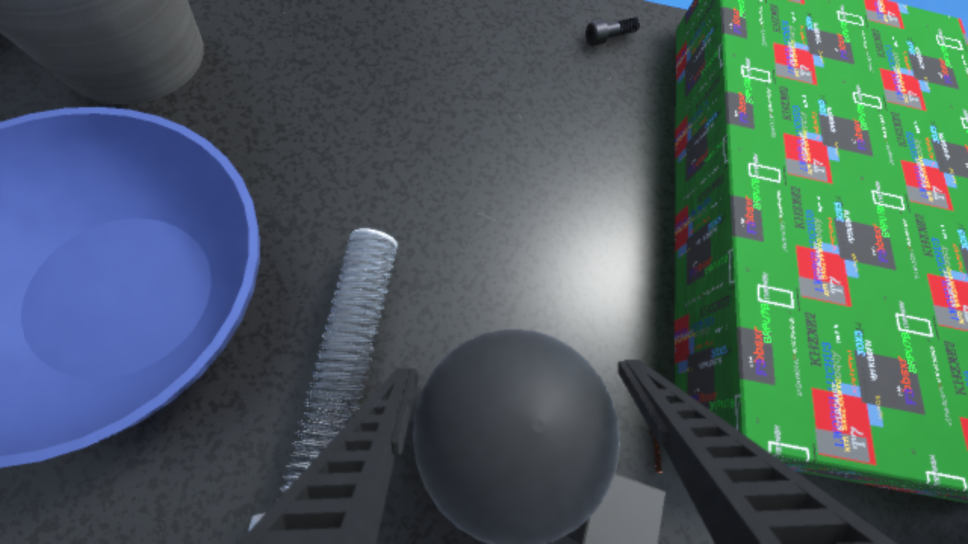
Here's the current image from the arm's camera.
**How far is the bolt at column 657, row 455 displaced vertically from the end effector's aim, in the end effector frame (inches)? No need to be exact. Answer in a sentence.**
Move 2 in down.

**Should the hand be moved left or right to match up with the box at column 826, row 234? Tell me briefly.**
Right.

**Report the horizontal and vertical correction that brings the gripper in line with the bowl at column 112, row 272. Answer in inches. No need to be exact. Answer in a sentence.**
Move 6 in left and 1 in up.

